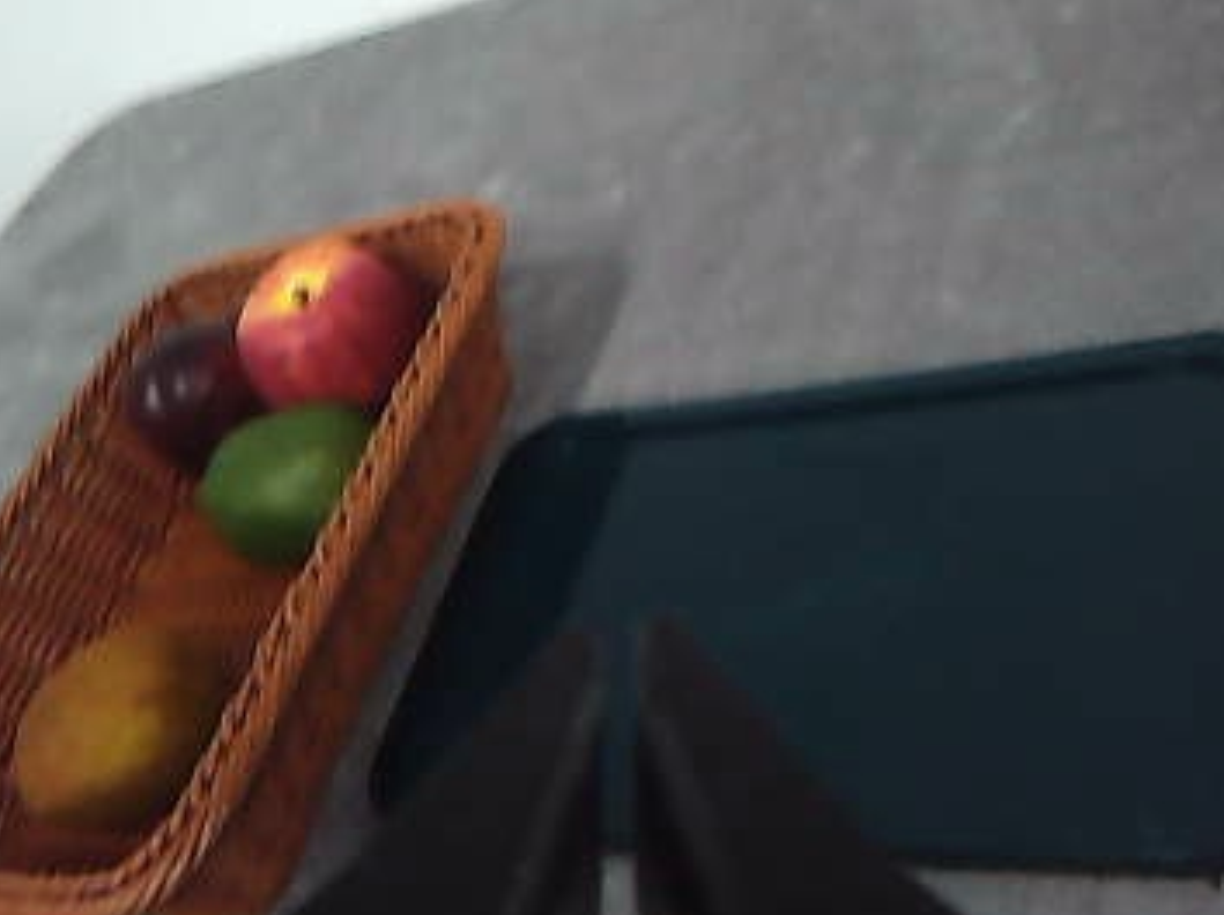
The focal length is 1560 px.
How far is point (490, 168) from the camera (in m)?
0.745
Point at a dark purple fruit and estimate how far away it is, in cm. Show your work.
Location: (192, 396)
Edges: (149, 438), (234, 342)
Size in pixels = √((234 − 149)² + (438 − 342)²) = 128 px
Physical size ≈ 5.1 cm
Depth = focal length × physical size / size in pixels = 1560 × 5.1 / 128 = 62.2 cm
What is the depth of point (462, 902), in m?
0.081
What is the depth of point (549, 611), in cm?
49.9
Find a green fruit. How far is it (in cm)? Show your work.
Location: (279, 473)
Edges: (237, 548), (312, 407)
Size in pixels = √((312 − 237)² + (548 − 407)²) = 160 px
Physical size ≈ 5.5 cm
Depth = focal length × physical size / size in pixels = 1560 × 5.5 / 160 = 53.6 cm
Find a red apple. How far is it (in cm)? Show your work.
Location: (331, 320)
Edges: (290, 403), (366, 251)
Size in pixels = √((366 − 290)² + (403 − 251)²) = 170 px
Physical size ≈ 6.2 cm
Depth = focal length × physical size / size in pixels = 1560 × 6.2 / 170 = 56.9 cm
